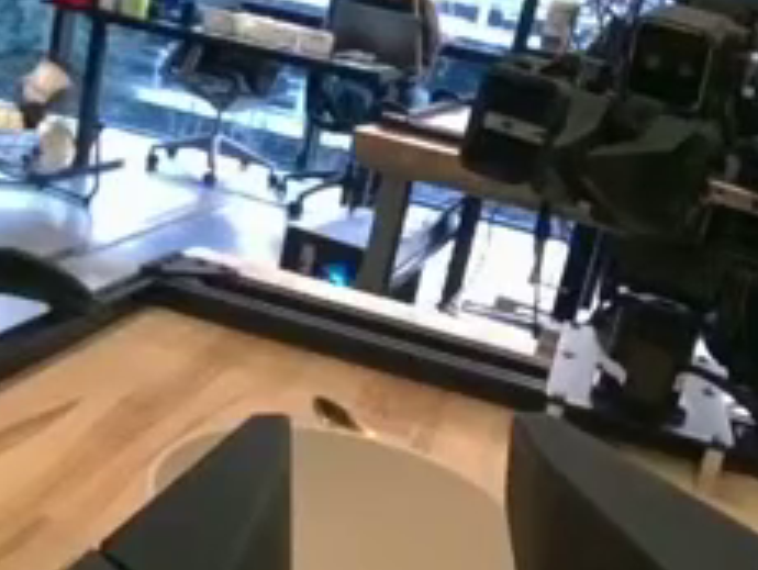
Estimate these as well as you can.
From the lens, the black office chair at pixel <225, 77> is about 480cm away.
